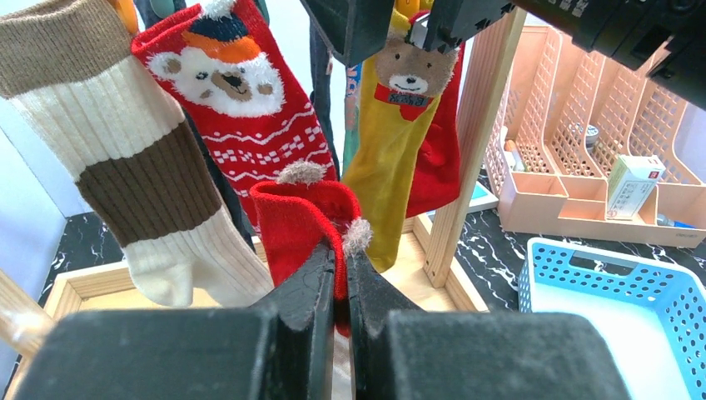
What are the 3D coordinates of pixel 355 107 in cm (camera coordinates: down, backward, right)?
(-7.5, -27.9, 0.7)

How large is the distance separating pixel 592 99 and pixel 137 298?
88.9 centimetres

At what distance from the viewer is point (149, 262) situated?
242 millimetres

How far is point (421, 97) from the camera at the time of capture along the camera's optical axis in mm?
254

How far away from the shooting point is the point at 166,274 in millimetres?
250

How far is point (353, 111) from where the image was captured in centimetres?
28.3

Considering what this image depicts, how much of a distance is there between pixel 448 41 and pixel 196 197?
0.587 ft

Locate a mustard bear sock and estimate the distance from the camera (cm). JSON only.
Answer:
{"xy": [397, 142], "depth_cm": 28.7}

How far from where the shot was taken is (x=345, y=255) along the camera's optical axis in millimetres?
121

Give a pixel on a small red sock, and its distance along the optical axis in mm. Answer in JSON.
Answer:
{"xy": [295, 217], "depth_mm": 138}

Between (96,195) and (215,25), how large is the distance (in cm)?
11.5

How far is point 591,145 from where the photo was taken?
31.18 inches

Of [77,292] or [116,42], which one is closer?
[116,42]

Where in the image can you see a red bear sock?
(237,92)

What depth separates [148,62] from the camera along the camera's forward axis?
0.167 m

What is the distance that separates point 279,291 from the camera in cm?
8.9

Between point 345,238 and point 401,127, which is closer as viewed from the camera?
point 345,238

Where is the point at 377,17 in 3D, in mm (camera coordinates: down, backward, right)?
(-67, -128, 11)

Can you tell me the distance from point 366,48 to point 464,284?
1.411 ft
